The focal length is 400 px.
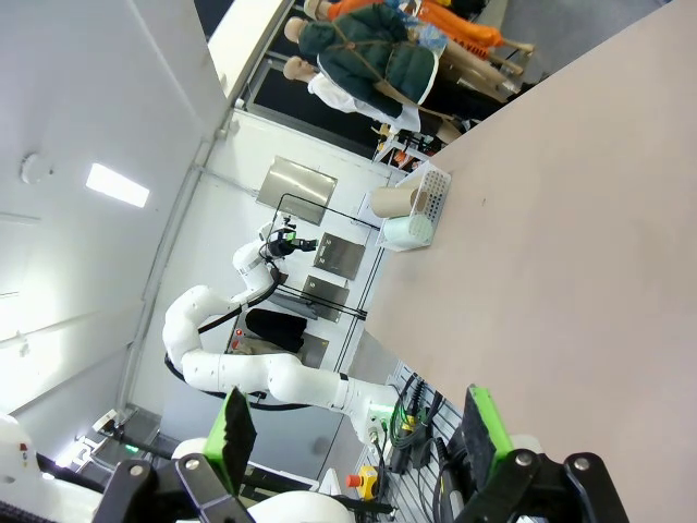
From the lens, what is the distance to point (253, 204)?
4.34 m

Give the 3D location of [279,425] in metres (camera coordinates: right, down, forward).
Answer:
(-0.792, 1.616, 3.957)

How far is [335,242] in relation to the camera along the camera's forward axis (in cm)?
448.2

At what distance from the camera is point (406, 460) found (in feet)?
3.00

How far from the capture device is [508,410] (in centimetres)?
44.3

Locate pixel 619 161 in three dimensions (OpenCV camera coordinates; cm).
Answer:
(31.2, -13.1, 38.0)

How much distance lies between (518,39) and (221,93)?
308.0 centimetres

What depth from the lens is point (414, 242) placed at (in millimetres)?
918

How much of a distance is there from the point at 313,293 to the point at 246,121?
218.1 cm

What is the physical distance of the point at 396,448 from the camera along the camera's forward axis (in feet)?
3.08

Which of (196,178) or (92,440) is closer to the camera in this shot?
(92,440)

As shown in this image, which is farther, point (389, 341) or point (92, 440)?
point (92, 440)

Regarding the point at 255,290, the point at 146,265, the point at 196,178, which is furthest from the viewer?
the point at 196,178

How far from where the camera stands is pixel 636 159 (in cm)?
35.0

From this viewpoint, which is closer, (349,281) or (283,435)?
(283,435)

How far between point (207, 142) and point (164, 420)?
310.1cm

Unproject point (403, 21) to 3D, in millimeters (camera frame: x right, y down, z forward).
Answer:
(299, -1520, 2044)

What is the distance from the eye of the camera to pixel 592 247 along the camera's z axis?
393 mm

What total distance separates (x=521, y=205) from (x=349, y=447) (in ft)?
11.78

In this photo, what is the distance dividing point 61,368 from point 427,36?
11.375 feet

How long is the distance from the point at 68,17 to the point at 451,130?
8.067 ft

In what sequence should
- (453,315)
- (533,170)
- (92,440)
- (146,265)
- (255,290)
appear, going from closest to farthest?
(533,170) < (453,315) < (255,290) < (92,440) < (146,265)

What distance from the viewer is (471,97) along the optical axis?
6.823 ft
